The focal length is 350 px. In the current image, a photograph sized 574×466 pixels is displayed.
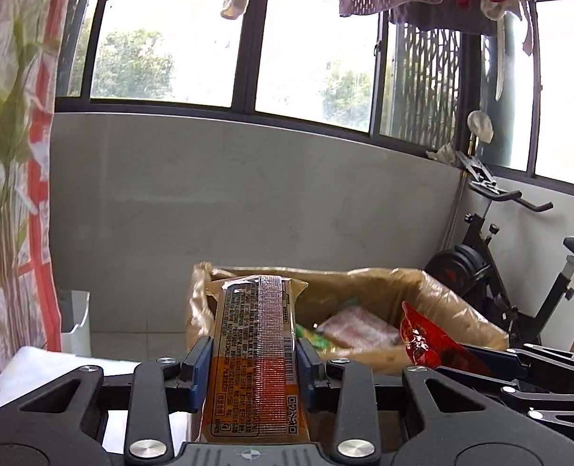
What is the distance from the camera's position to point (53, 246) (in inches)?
49.28

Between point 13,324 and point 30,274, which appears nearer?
point 13,324

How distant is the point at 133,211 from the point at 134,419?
1428mm

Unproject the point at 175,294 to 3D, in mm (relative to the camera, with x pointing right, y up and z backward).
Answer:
(-494, -274, -1511)

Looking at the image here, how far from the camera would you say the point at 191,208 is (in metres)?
1.45

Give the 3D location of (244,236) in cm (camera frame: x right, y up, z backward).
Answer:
(-18.8, -1.4, -156.5)

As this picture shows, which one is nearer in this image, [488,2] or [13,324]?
[13,324]

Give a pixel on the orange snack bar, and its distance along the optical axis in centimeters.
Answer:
(254, 358), 12.1 centimeters

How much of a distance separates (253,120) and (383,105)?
2.609ft

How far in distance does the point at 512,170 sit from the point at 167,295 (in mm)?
1991

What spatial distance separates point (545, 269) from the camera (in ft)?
4.57

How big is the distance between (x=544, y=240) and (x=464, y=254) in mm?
454

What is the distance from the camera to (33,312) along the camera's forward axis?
1.876ft

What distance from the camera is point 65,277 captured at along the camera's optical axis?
4.266 ft

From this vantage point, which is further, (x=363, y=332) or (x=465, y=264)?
(x=465, y=264)

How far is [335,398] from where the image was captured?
9.6cm

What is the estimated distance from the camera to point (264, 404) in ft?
0.35

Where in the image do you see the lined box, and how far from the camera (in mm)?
(462, 316), 352 mm

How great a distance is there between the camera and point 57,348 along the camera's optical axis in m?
0.69
